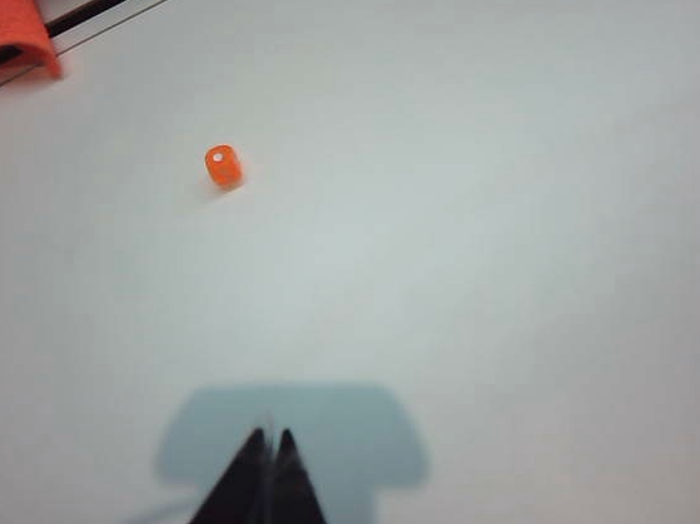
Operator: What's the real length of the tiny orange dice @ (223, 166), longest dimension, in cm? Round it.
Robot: A ruler laid along the tiny orange dice @ (223, 166) would read about 2 centimetres.
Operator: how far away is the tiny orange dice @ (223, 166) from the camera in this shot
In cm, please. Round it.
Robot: The estimated depth of the tiny orange dice @ (223, 166) from the camera is 23 centimetres.
